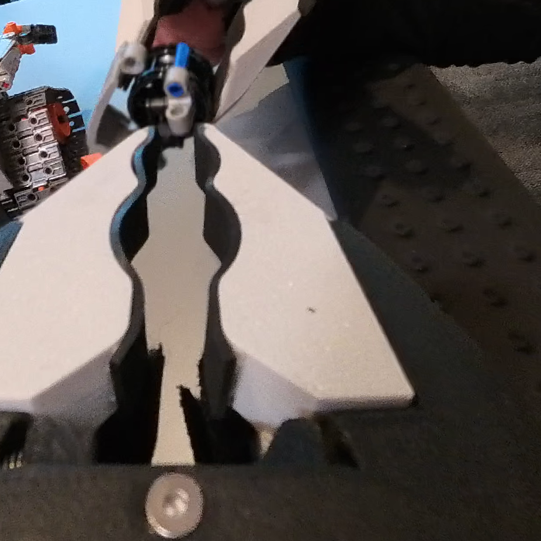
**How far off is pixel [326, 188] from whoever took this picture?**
316 mm

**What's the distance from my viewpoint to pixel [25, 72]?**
456 mm

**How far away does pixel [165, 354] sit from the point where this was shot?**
258 mm

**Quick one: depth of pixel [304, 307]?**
81 mm

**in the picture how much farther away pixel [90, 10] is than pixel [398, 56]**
169 mm

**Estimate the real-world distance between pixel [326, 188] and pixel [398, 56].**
135 mm

